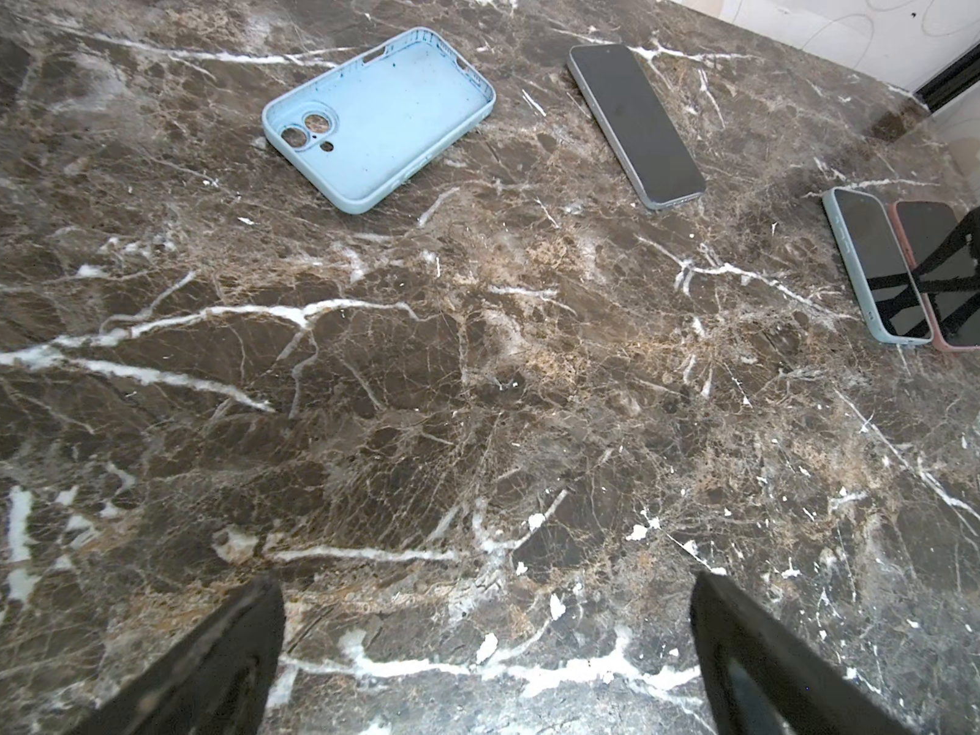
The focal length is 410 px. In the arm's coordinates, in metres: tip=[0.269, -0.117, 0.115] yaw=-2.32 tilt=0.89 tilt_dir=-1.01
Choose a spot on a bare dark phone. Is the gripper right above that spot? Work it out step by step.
Bare dark phone: at (638, 124)
Spot straight below the gripper: (412, 578)
Gap right in the picture ~ 0.163 m
Gap up in the picture ~ 0.313 m
Picture right, in the arm's axes = (cos(yaw), sin(yaw)) = (cos(-2.32), sin(-2.32)) = (-0.681, -0.732)
Picture up, in the arm's axes = (-sin(yaw), cos(yaw)) = (0.732, -0.681)
Move = gap right * picture right + gap up * picture up = 0.163 * (-0.681, -0.732) + 0.313 * (0.732, -0.681) = (0.118, -0.332) m
New position = tip + move = (0.269, -0.117) + (0.118, -0.332) = (0.387, -0.449) m
Distance to move = sqrt(0.118**2 + (-0.332)**2) = 0.352 m
Lined up (within 0.02 m)? 0.352 >= 0.02, so no
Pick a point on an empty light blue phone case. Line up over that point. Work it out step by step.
Empty light blue phone case: at (379, 121)
Spot straight below the gripper: (412, 578)
Gap right in the picture ~ -0.038 m
Gap up in the picture ~ 0.248 m
Picture right, in the arm's axes = (cos(yaw), sin(yaw)) = (cos(-2.32), sin(-2.32)) = (-0.681, -0.732)
Picture up, in the arm's axes = (-sin(yaw), cos(yaw)) = (0.732, -0.681)
Move = gap right * picture right + gap up * picture up = -0.038 * (-0.681, -0.732) + 0.248 * (0.732, -0.681) = (0.207, -0.141) m
New position = tip + move = (0.269, -0.117) + (0.207, -0.141) = (0.476, -0.258) m
Distance to move = sqrt(0.207**2 + (-0.141)**2) = 0.250 m
Lined up before moving (within 0.02 m)? 0.250 >= 0.02, so no
